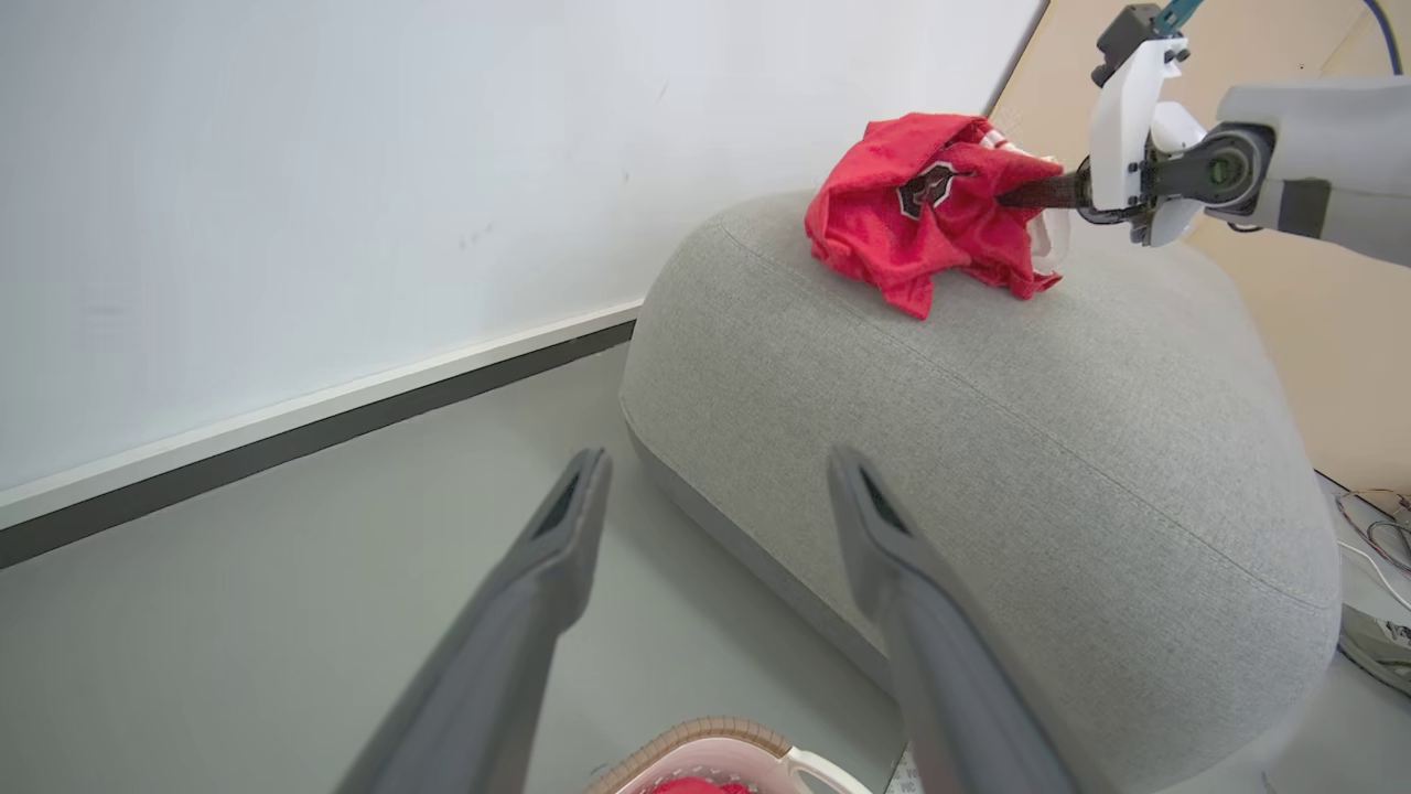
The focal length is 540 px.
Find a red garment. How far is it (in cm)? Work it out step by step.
Pixel: (908, 218)
Opposite edges: (897, 306), (997, 133)
Apparent span = √((997 - 897)² + (306 - 133)²) = 200 px
Real span ≈ 14.9 cm
Depth = focal length × real span / apparent span = 540 × 14.9 / 200 = 40.2 cm
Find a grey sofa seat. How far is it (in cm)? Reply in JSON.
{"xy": [1070, 422], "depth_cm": 34.6}
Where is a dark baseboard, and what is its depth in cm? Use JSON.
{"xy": [139, 497], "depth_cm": 43.5}
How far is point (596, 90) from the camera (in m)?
0.545
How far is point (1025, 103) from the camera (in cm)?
122.1
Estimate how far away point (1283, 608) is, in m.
0.298
